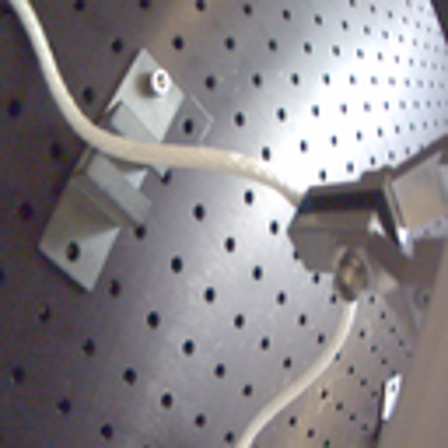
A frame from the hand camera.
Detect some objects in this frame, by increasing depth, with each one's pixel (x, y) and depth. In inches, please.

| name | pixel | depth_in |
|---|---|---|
| white cable | [113, 145] | 5.3 |
| metal screw | [159, 82] | 6.9 |

